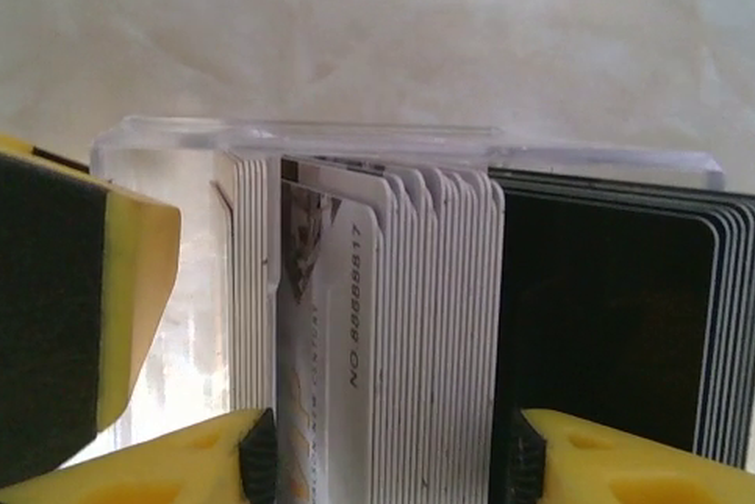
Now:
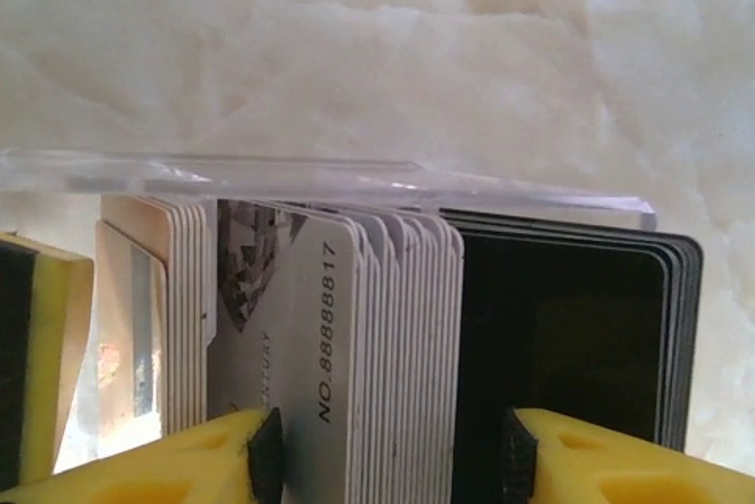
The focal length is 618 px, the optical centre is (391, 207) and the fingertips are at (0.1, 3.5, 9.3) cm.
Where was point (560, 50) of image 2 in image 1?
[660, 4]
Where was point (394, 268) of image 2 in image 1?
[432, 221]
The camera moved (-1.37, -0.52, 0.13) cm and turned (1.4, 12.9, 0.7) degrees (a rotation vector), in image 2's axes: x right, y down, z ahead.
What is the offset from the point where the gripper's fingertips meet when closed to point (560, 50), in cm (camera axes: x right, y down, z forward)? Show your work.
In image 1: (660, 4)
Lens distortion: small
Without the rotation = (660, 4) rotated by (-1.4, -12.9, -0.7) degrees = (503, 31)
Parallax in x = 503 − 560 = -57 px
Pixels from centre = 503 − 391 = 112 px
Depth = (focal length × move right − pixels from centre × move ahead) ÷ parallax = (618 × (-1.37) − 112 × 0.13) ÷ (-57) = (-846.66 − 14.56) ÷ (-57) = -861.22 ÷ (-57) = 15.1 cm
Right of the camera = (x − centre x) × depth ÷ focal length = (560 − 391) × 15.1 ÷ 618 = 4.1 cm
Down from the camera = (y − centre y) × depth ÷ focal length = (50 − 207) × 15.1 ÷ 618 = -3.8 cm
From the fingertips = (right, down, depth) − fingertips = (4.1, -3.8, 15.1) − (0.1, 3.5, 9.3) = (4.0, -7.3, 5.8) cm
Between the fingers? no
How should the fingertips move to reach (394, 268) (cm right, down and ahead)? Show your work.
In image 1: (432, 221)
Lens distortion: small
Without the rotation = (432, 221) rotated by (-1.4, -12.9, -0.7) degrees = (292, 237)
Parallax in x = 292 − 394 = -102 px
Pixels from centre = 292 − 391 = -99 px
Depth = (focal length × move right − pixels from centre × move ahead) ÷ parallax = (618 × (-1.37) − (-99) × 0.13) ÷ (-102) = (-846.66 − (-12.87)) ÷ (-102) = -833.79 ÷ (-102) = 8.2 cm
Right of the camera = (x − centre x) × depth ÷ focal length = (394 − 391) × 8.2 ÷ 618 = 0.0 cm
Down from the camera = (y − centre y) × depth ÷ focal length = (268 − 207) × 8.2 ÷ 618 = 0.8 cm
From the fingertips = (right, down, depth) − fingertips = (0.0, 0.8, 8.2) − (0.1, 3.5, 9.3) = (-0.1, -2.7, -1.1) cm
Between the fingers? no
